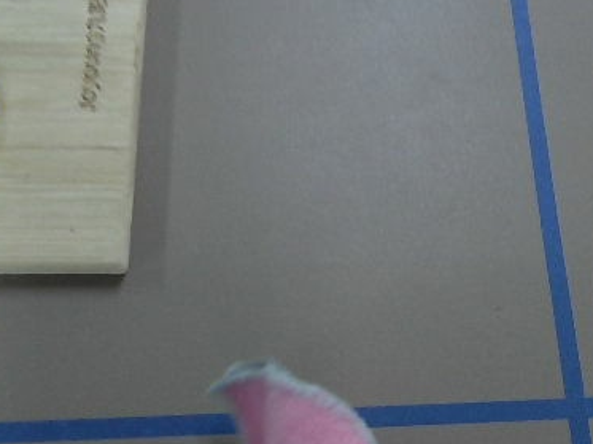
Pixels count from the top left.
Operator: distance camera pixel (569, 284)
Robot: 0.406 meters
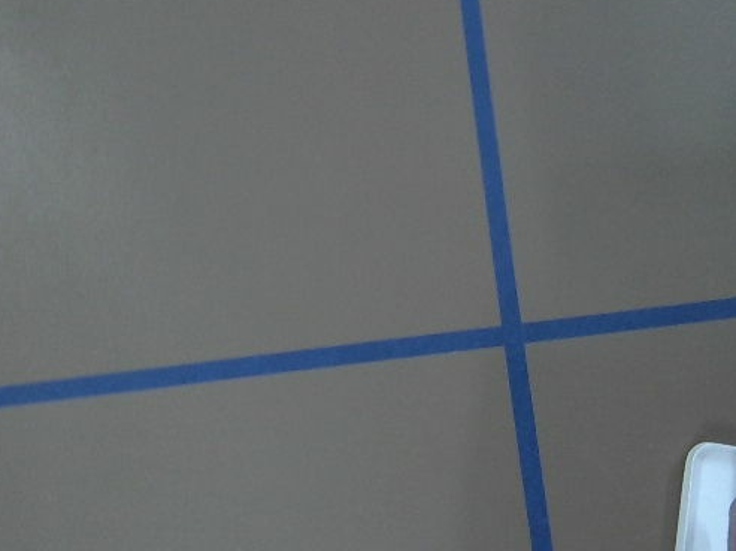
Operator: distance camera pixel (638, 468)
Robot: 0.332 meters
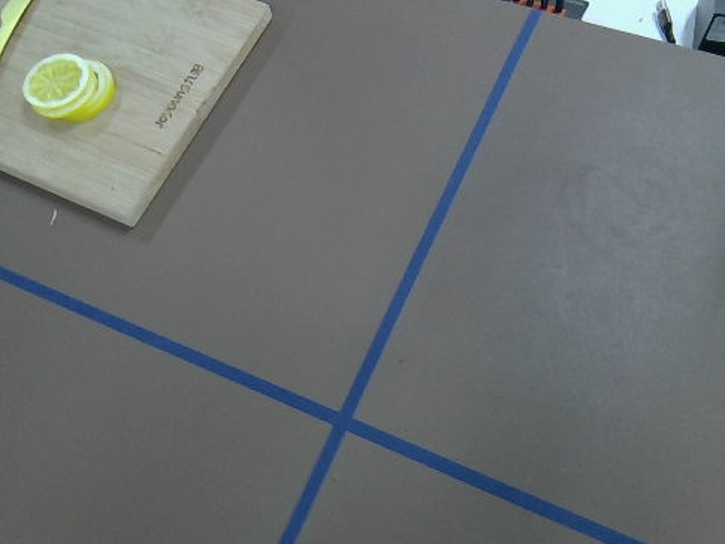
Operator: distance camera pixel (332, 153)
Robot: 0.580 meters
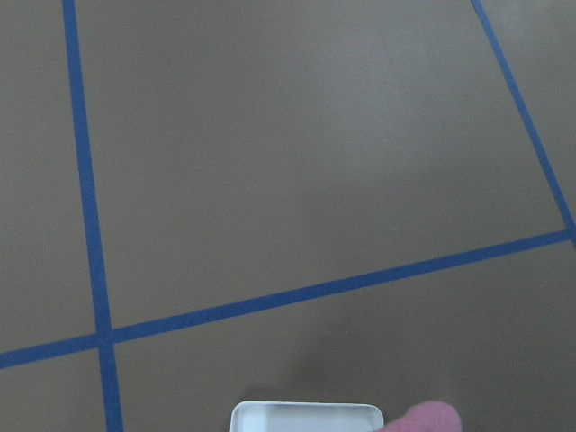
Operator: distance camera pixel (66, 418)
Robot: 0.269 meters
